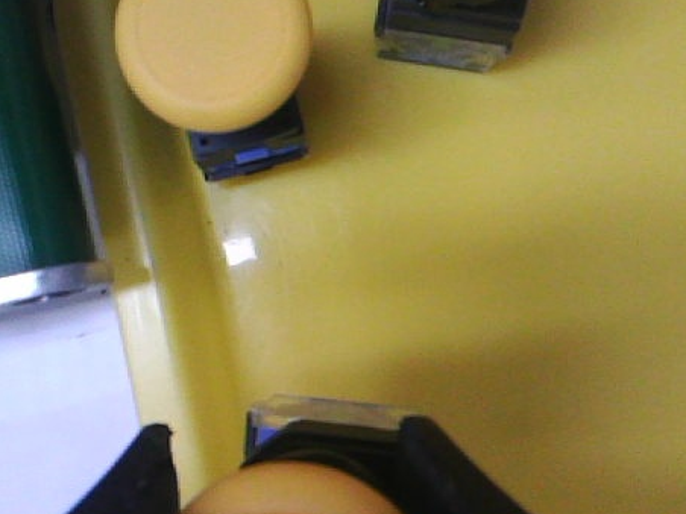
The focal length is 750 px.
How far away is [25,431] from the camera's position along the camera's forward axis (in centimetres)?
21.2

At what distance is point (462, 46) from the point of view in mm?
202

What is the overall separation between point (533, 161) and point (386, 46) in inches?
2.13

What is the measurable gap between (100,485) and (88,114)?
11.8 centimetres

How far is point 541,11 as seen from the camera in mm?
226

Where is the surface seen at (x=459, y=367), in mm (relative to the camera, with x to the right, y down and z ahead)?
(33, 32, 217)

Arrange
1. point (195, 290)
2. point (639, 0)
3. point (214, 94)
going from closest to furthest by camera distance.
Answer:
point (214, 94) < point (195, 290) < point (639, 0)

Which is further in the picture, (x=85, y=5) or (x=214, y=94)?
(x=85, y=5)

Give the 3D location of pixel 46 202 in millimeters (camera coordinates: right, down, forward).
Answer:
(-60, -11, 147)

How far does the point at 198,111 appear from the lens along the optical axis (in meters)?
0.143

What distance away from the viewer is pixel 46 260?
145mm

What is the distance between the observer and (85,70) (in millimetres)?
184

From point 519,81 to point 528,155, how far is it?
2.2cm

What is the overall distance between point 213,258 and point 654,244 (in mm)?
127

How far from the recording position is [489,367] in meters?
0.218

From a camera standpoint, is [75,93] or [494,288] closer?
[75,93]

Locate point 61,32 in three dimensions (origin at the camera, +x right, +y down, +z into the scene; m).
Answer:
(-0.070, -0.056, 0.184)

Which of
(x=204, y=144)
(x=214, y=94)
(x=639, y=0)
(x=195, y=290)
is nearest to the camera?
(x=214, y=94)

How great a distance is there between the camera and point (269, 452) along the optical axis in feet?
0.337

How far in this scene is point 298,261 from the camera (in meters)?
0.216

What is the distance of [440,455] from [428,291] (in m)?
0.120

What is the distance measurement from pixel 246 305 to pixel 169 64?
0.088 m
